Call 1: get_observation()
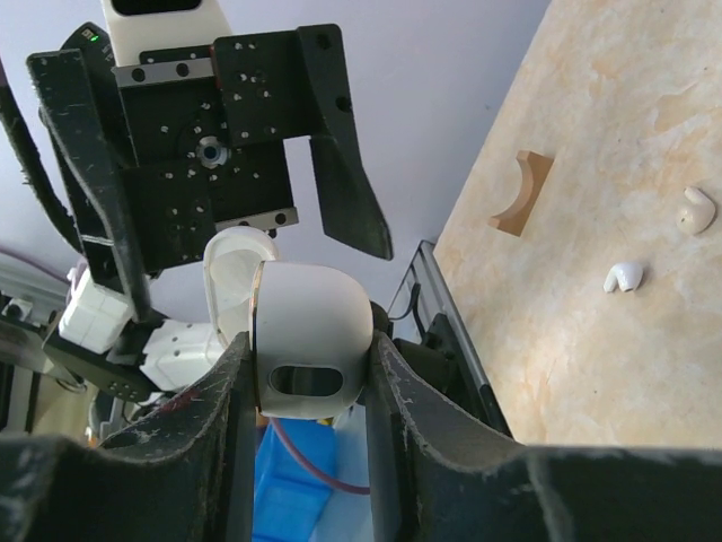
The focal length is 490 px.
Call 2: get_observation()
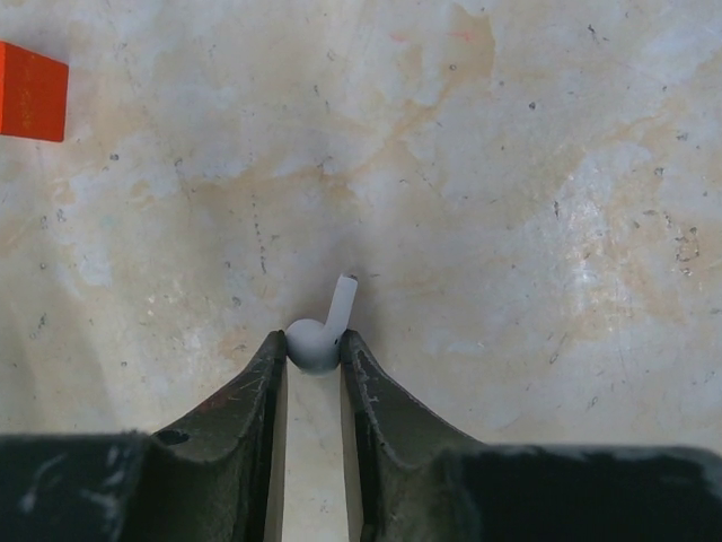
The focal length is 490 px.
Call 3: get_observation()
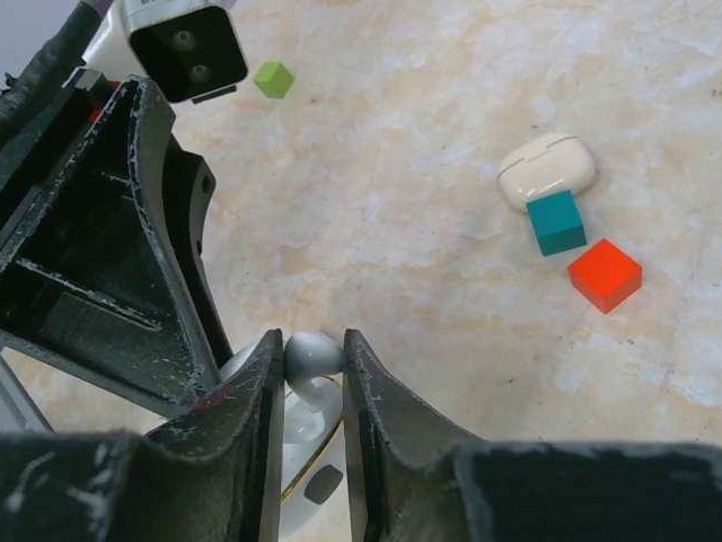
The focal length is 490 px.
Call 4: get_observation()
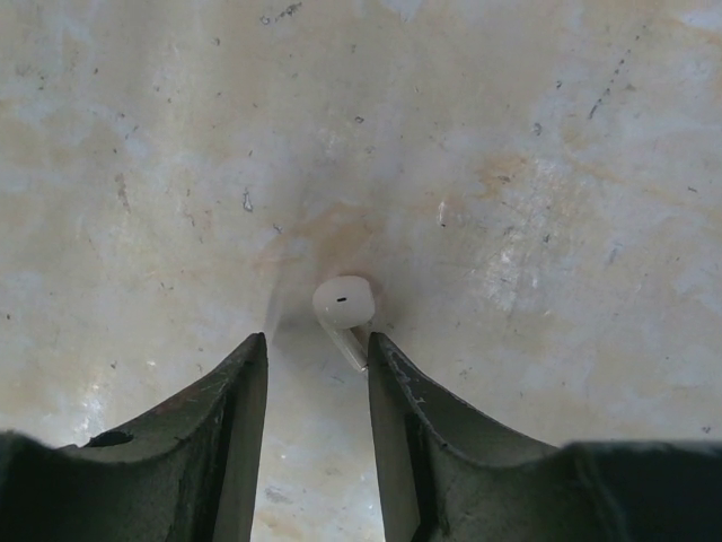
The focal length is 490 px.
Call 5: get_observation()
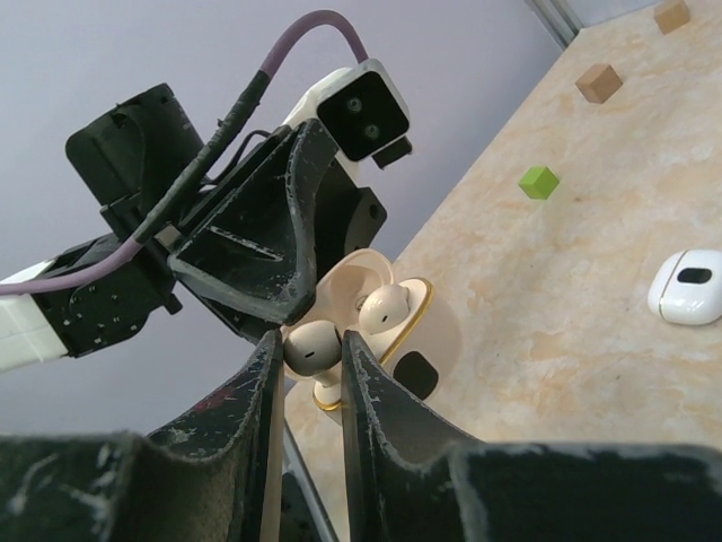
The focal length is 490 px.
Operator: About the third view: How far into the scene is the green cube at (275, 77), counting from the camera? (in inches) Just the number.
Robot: 18.9
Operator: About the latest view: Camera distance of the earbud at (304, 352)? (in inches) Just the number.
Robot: 5.4
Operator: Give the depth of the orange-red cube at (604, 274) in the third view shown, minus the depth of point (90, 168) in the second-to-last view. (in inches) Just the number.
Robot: 4.5
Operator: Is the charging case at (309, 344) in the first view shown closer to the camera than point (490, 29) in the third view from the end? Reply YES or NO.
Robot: YES
